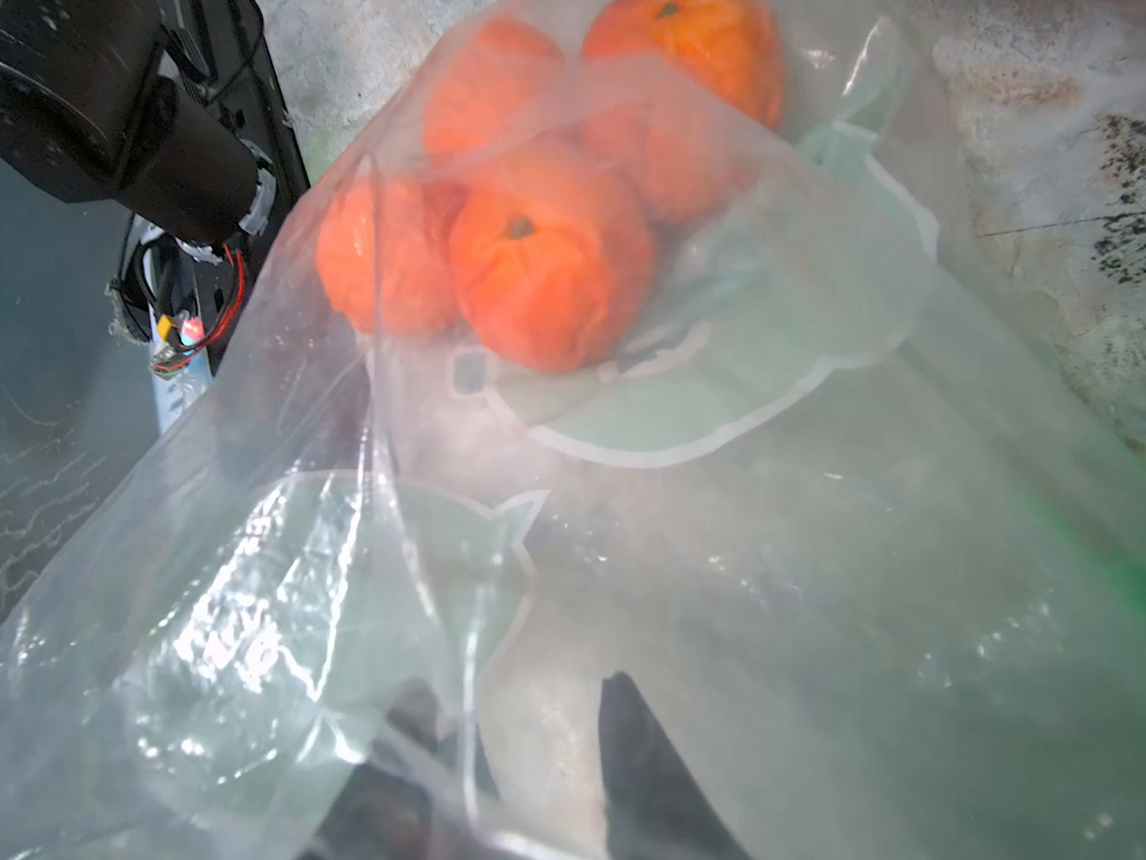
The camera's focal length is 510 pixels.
<question>Estimate the orange seen at (550, 232)'s real width, not how big it looks in the image. A rough figure will do.</question>
<answer>7cm</answer>
<question>What is the distance between the camera and the orange seen at (550, 232)? A rough figure will do.</question>
<answer>18cm</answer>
